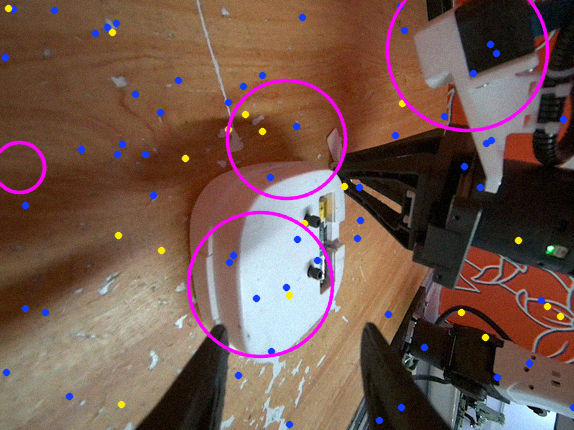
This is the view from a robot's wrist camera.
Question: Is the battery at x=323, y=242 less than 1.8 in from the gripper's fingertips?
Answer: No.

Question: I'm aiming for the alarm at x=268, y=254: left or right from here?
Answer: Left.

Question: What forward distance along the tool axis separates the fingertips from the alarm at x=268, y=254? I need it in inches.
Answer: About 1.2 in.

